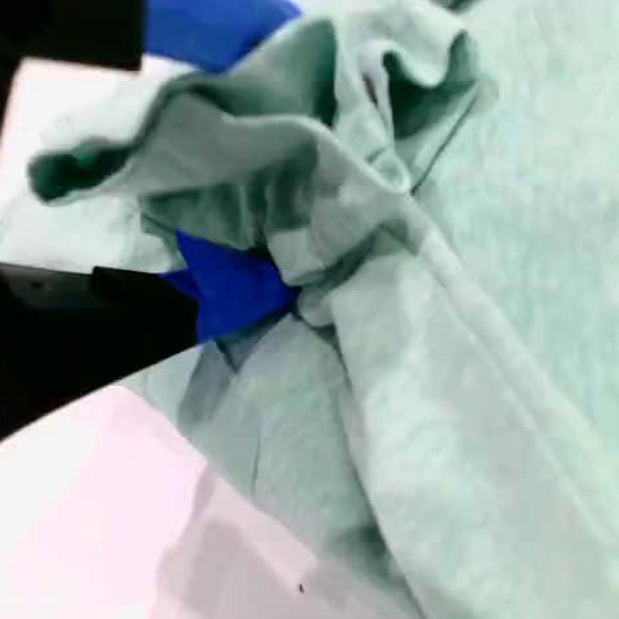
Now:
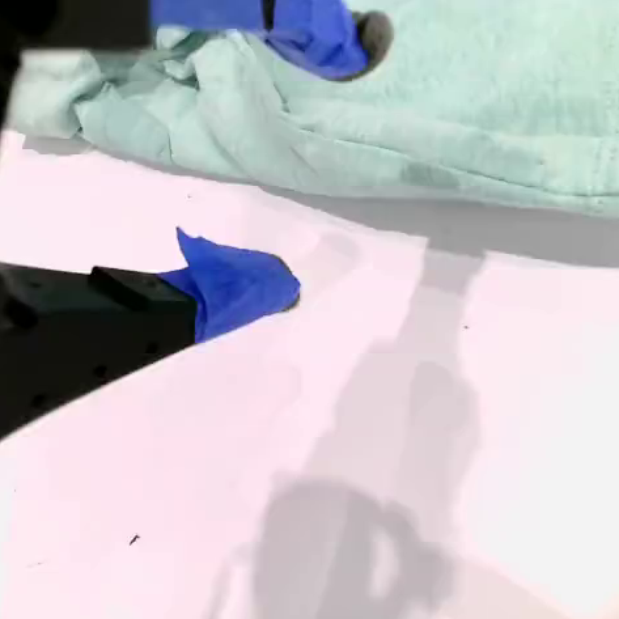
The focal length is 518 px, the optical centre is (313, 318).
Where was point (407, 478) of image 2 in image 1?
out of view
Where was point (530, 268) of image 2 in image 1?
out of view
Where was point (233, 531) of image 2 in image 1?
out of view
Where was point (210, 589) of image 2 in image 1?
out of view
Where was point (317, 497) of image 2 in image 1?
out of view
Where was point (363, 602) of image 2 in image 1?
out of view
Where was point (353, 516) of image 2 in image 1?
out of view
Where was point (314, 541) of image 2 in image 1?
out of view
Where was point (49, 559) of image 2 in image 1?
out of view
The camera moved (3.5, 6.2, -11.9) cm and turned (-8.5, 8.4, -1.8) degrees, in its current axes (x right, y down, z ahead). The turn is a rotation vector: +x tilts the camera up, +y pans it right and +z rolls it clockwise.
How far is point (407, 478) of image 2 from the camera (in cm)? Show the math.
Match in image 1: out of view, so can't triangulate
Depth ~ 14.4 cm
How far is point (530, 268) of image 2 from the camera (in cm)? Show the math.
Match in image 1: out of view, so can't triangulate
Depth ~ 13.7 cm
